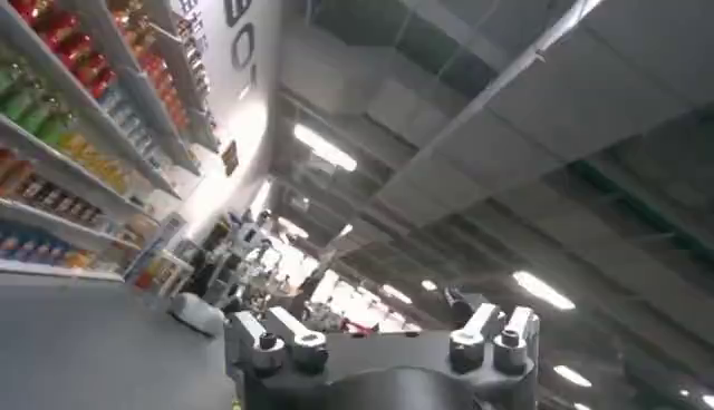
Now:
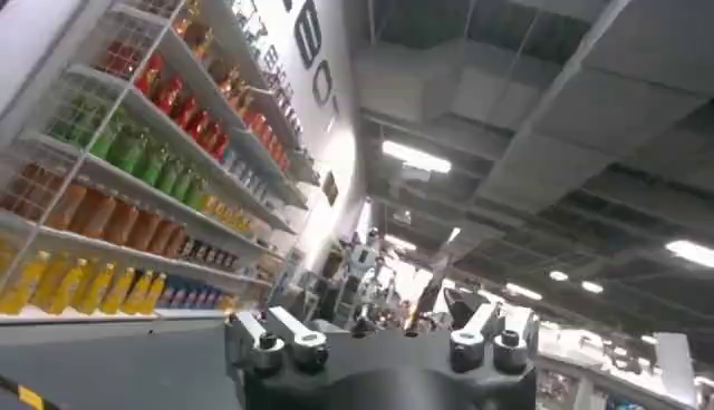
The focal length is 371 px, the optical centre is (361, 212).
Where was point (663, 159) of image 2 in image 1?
[527, 203]
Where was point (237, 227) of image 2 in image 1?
[106, 178]
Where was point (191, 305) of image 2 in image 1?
[24, 257]
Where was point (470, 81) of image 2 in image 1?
[389, 90]
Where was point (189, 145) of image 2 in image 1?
[56, 69]
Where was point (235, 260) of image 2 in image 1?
[98, 214]
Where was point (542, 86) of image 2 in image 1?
[450, 114]
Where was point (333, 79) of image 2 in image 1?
[256, 46]
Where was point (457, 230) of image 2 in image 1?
[350, 226]
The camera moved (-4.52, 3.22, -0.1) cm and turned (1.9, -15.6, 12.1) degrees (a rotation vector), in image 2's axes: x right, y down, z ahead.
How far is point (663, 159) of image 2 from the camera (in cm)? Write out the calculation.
In image 1: (527, 203)
Lens distortion: small
Without the rotation = (527, 203) rotated by (-1.9, 15.6, -12.1) degrees = (662, 162)
Disparity in y = 162 - 159 = 3 px, too small to triangulate
Estimated depth ~ 453.9 cm
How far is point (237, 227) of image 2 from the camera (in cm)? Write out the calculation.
In image 1: (106, 178)
Lens distortion: small
Without the rotation = (106, 178) rotated by (-1.9, 15.6, -12.1) degrees = (233, 231)
Disparity in x = 233 - 237 = -4 px, too small to triangulate
Estimated depth ~ 316.8 cm
